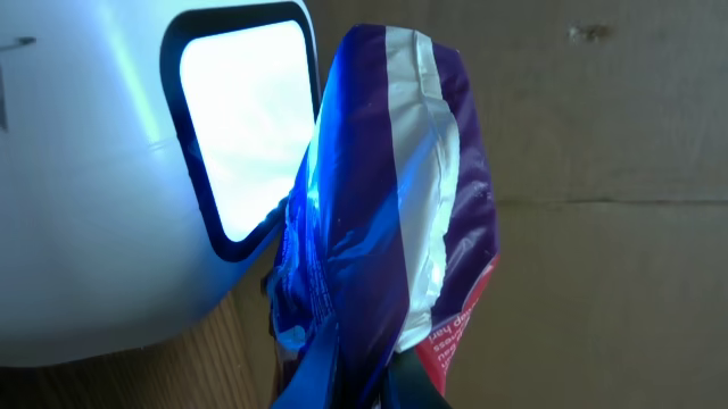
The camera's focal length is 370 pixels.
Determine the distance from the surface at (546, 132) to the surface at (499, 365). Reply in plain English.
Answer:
The direct distance between the surface at (546, 132) and the surface at (499, 365) works out to 7.0 in.
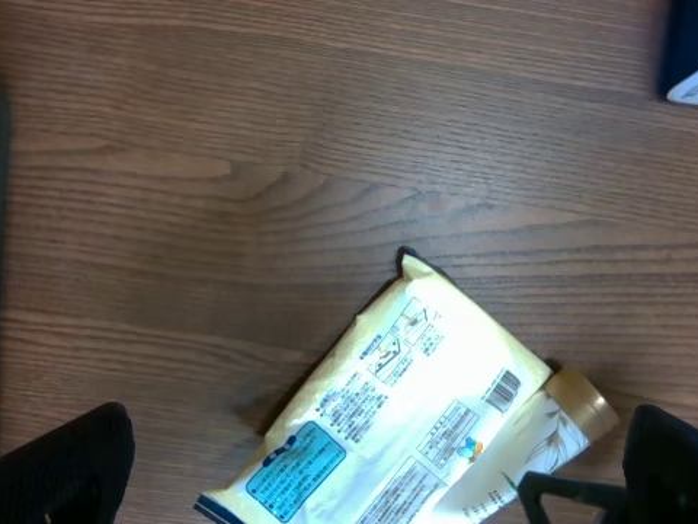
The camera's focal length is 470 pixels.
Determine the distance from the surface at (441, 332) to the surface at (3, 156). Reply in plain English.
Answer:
The direct distance between the surface at (441, 332) and the surface at (3, 156) works out to 12.5 in.
